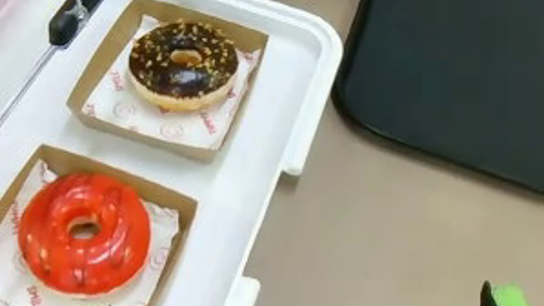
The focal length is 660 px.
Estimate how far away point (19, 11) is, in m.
0.372
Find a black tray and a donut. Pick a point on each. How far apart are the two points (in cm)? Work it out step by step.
Black tray: at (468, 57), depth ≈ 65.3 cm
Donut: at (84, 232), depth ≈ 44.7 cm
Gap in the image plane ≈ 36.9 cm
Depth gap = 65.3 − 44.7 = 20.6 cm
Distance = √(gap in the image plane² + depth gap²) = √(36.9² + 20.6²) = 42.3 cm
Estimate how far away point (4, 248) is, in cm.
44.4
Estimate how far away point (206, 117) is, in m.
0.547
